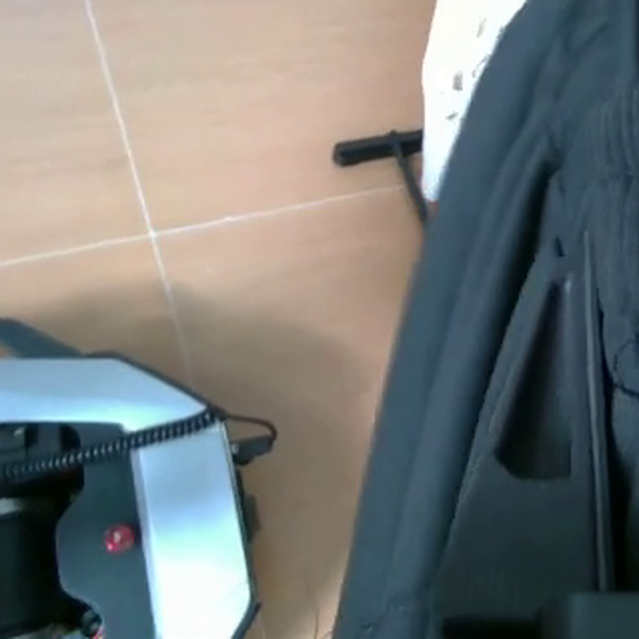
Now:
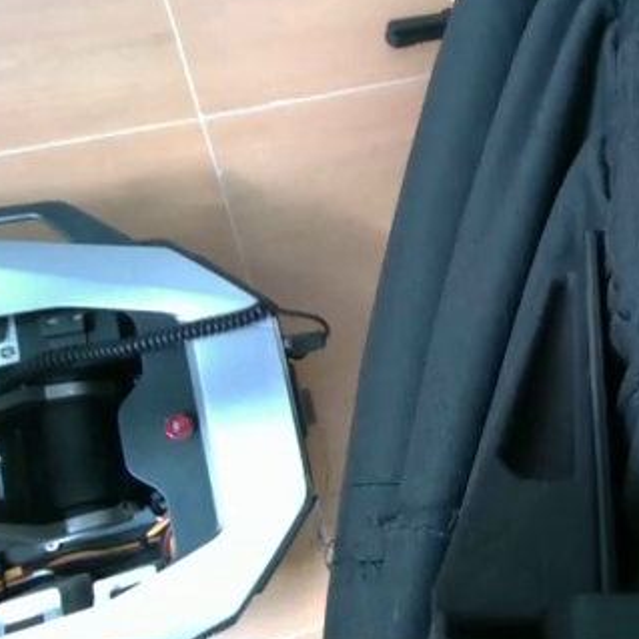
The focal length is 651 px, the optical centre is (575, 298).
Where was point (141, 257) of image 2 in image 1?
[88, 369]
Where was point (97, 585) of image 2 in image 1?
out of view
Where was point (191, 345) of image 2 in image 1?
[136, 454]
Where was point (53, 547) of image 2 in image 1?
out of view
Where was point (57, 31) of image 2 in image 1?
[11, 157]
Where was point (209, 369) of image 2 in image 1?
[154, 478]
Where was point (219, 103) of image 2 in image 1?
[170, 220]
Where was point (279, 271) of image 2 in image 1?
[227, 379]
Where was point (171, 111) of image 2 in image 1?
[121, 228]
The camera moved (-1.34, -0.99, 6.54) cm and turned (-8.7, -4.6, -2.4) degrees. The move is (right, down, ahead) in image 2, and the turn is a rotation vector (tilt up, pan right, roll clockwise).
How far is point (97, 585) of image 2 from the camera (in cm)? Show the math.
Match in image 1: out of view, so can't triangulate
Depth ~ 74.2 cm
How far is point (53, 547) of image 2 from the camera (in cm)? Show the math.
Match in image 1: out of view, so can't triangulate
Depth ~ 73.2 cm
